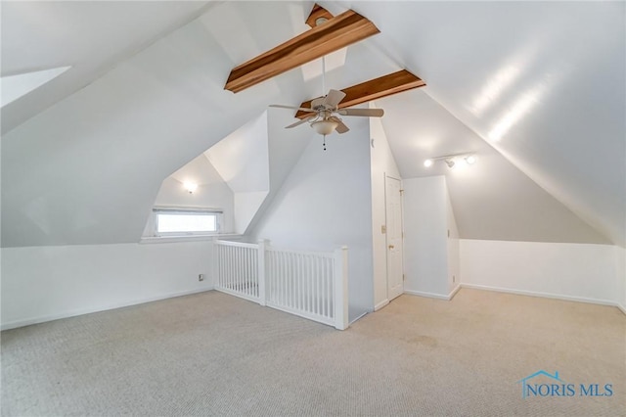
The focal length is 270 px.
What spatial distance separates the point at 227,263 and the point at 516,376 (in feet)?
14.8

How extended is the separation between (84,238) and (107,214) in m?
0.59

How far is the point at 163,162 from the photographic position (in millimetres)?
3707

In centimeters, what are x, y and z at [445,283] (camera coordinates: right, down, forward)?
(225, 127, 456)

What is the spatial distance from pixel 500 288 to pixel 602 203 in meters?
3.00

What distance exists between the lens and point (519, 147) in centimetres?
266

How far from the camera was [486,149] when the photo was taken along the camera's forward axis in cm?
390

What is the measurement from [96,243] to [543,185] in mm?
6662

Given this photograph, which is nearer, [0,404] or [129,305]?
[0,404]

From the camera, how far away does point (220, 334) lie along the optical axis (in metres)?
3.22

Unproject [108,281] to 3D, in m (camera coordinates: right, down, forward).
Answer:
(-3.26, 1.16, 4.26)

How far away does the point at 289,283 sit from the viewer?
402 centimetres

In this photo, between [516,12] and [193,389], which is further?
[193,389]

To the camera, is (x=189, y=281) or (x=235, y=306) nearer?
(x=235, y=306)

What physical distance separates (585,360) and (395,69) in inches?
142

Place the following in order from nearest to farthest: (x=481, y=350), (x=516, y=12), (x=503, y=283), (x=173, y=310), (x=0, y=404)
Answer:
1. (x=516, y=12)
2. (x=0, y=404)
3. (x=481, y=350)
4. (x=173, y=310)
5. (x=503, y=283)

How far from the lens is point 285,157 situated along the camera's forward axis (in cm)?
480

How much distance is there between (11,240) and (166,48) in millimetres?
3353

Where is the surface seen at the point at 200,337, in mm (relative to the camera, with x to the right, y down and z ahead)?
(-1329, 1513, 3152)

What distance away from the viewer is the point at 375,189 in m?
4.16

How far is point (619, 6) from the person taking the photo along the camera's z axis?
757 mm

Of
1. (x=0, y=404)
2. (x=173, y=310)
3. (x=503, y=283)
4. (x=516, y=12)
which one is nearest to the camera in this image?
(x=516, y=12)

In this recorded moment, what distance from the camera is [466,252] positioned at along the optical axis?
5.32 m
